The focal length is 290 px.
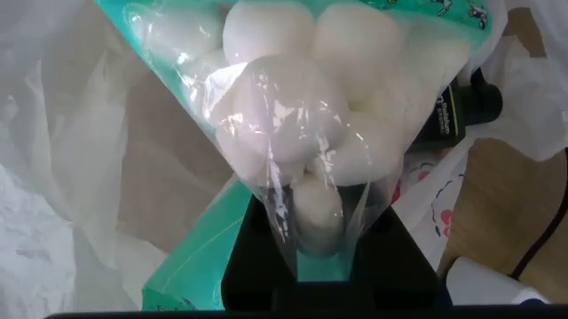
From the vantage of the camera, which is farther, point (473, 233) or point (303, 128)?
point (473, 233)

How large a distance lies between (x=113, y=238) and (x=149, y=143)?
0.069m

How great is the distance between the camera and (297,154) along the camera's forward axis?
0.070 meters

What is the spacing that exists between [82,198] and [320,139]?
0.649 feet

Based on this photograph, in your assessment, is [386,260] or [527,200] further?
[527,200]

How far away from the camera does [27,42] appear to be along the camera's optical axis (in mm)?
207

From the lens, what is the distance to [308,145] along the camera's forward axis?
69 millimetres

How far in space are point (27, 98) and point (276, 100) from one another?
0.229m

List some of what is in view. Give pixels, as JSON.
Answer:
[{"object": "dark labelled bottle", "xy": [466, 106]}]

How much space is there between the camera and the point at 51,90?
0.207m

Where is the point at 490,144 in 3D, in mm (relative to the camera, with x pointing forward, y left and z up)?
(246, -178, 11)

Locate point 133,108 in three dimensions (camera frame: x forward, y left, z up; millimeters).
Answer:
(205, 107, 35)

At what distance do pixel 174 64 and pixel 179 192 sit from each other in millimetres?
136

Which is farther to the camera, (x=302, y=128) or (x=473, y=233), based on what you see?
(x=473, y=233)

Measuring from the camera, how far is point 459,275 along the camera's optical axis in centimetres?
21.6

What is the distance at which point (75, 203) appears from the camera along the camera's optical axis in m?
0.196

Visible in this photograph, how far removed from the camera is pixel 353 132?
7.2 cm

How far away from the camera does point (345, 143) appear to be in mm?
71
